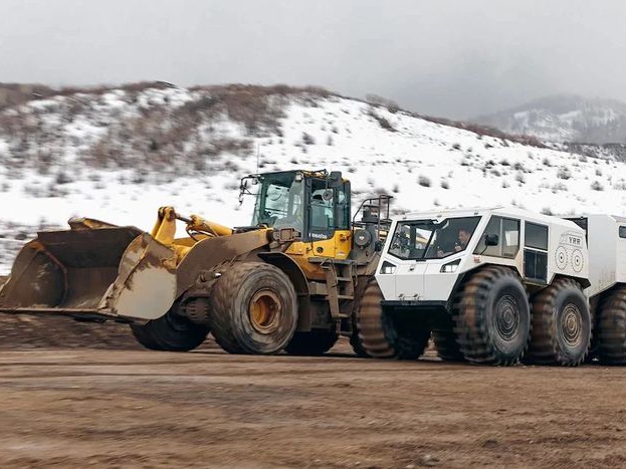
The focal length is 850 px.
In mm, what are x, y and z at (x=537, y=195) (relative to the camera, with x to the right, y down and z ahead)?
(11128, -1948, 41946)

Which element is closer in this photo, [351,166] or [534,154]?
[351,166]

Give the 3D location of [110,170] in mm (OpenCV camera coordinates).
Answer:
(-8223, -2609, 34969)

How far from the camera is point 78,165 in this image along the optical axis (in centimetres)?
3474

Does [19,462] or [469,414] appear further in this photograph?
[469,414]

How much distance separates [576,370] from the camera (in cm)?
1256

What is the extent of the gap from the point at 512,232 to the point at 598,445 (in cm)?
707

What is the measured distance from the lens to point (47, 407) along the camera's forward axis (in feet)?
21.1

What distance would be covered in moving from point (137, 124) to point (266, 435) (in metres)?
37.0

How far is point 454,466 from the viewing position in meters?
5.26

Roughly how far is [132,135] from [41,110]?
14.2 ft

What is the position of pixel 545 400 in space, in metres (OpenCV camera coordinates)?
(2.33, 1.67, 8.49)

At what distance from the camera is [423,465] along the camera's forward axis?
5.23 metres

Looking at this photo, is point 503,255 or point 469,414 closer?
point 469,414

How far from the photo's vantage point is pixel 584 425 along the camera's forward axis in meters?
6.98

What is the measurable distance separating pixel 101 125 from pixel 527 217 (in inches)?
1206

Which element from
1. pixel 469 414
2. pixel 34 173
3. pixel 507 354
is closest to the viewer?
pixel 469 414

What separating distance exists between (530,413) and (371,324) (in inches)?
225

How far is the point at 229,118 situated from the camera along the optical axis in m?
44.8

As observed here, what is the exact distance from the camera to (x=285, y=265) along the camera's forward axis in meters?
14.1

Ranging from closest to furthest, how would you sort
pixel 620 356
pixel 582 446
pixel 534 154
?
1. pixel 582 446
2. pixel 620 356
3. pixel 534 154

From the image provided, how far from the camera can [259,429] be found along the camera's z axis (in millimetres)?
6041

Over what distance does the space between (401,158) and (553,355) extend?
31.8 m
